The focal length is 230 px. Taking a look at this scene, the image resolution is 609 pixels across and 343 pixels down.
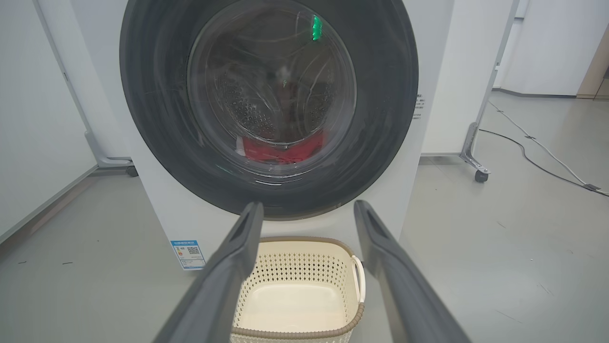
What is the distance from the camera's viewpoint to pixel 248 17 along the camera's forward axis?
0.368m

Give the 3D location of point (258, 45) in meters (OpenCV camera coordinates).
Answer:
(-0.081, -0.241, 0.405)

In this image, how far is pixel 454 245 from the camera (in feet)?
2.295

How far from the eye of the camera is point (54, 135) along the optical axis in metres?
0.923

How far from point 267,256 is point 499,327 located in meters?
0.547

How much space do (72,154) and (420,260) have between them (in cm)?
148.0

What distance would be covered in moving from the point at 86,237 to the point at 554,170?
6.617 feet

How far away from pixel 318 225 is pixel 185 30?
1.481 ft

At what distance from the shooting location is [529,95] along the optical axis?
2315 millimetres

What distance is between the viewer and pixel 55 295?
0.581m

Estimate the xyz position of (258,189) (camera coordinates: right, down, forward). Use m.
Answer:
(-0.092, 0.016, 0.462)

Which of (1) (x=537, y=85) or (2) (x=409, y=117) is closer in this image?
(2) (x=409, y=117)

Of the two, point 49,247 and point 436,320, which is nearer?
point 436,320

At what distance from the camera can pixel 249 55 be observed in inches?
16.44

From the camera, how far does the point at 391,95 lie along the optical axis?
0.381m

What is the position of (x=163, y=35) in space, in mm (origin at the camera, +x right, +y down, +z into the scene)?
(-215, -224, 344)

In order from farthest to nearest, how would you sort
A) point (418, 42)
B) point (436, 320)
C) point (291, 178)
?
point (291, 178) > point (418, 42) > point (436, 320)

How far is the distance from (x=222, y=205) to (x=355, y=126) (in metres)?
0.304

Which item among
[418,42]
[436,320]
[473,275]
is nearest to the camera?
[436,320]

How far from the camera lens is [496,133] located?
1479mm

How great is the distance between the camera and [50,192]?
2.987 feet

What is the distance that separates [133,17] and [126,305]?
0.633m

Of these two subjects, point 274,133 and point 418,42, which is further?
point 274,133
